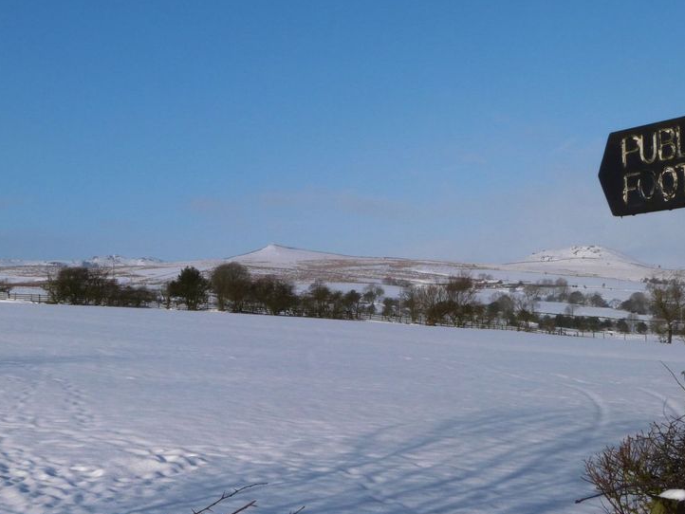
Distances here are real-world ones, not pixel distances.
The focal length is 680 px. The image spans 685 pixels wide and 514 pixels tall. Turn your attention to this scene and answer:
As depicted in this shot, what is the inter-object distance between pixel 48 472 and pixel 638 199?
8.63 meters

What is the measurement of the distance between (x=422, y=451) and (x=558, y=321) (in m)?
63.9

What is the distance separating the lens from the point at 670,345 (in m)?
47.5

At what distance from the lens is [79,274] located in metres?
71.9

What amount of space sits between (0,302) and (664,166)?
68.0 m

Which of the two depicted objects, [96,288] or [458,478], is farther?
[96,288]

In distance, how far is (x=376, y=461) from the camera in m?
9.88

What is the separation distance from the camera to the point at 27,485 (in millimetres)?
8229

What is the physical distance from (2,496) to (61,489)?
62 centimetres

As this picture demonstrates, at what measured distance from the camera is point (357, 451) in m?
10.5

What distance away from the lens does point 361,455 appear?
10246mm

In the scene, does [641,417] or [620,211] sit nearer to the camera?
[620,211]

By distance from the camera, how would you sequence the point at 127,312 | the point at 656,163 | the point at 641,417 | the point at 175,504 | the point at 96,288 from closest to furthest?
the point at 656,163 < the point at 175,504 < the point at 641,417 < the point at 127,312 < the point at 96,288

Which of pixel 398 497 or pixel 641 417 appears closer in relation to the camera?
pixel 398 497

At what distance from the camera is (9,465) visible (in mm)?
9135

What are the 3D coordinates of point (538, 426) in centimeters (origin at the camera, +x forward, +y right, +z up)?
(1339, 389, -337)

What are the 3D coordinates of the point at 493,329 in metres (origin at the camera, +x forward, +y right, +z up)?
(60.95, 13.60, -6.55)

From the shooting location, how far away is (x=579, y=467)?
9848mm

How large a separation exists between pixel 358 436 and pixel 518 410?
17.4 ft

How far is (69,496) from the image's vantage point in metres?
7.80

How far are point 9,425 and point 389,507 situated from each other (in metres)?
7.64

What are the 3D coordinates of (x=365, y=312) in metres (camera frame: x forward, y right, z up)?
(73.92, 2.53, -6.06)

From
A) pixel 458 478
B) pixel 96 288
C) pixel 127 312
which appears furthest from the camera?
pixel 96 288
